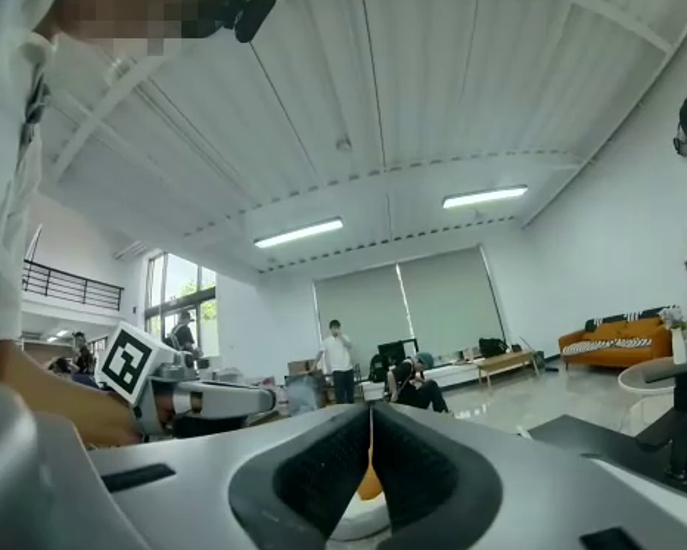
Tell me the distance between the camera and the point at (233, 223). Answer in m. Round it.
2.9
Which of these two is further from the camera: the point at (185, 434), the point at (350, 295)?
point at (350, 295)
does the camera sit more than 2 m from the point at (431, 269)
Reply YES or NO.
YES
